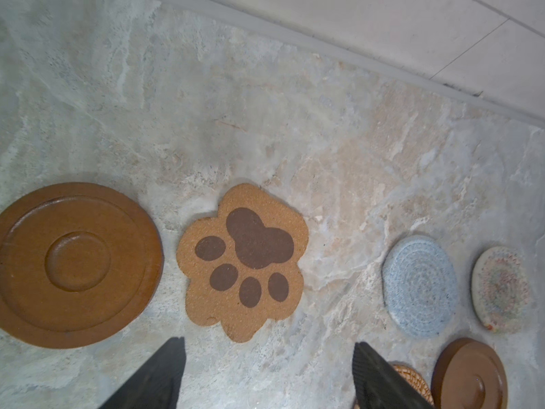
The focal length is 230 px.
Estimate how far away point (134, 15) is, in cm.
19.7
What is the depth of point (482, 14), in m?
0.253
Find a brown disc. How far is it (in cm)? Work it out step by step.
Pixel: (69, 263)
Endpoints: (32, 192), (105, 337)
Span in pixels = √((105 - 32)² + (337 - 192)²) = 162 px
Physical span ≈ 10.8 cm
Depth = focal length · physical span / span in pixels = 230 · 10.8 / 162 = 15.3 cm
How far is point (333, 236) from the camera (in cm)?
23.6
